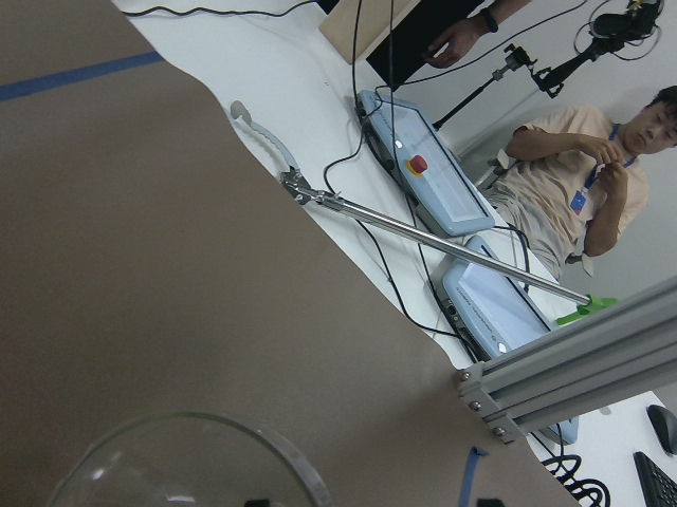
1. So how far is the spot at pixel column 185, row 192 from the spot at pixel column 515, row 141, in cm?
Roughly 159.6 centimetres.
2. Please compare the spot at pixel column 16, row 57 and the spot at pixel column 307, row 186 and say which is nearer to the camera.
The spot at pixel column 16, row 57 is closer.
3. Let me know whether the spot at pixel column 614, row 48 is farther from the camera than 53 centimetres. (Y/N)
Y
